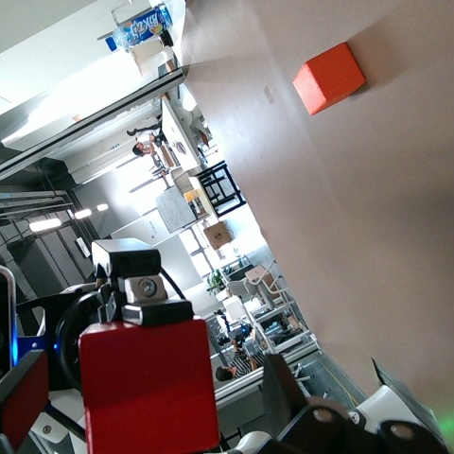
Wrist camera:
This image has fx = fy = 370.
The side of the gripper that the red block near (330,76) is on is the right.
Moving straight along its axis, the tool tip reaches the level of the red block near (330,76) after 241 mm.
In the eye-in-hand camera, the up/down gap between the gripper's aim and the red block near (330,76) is 193 mm up.
